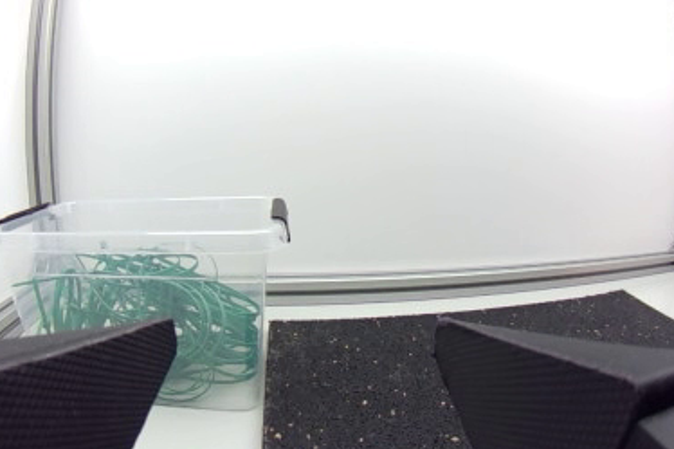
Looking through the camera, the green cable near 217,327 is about 12.7 inches away.
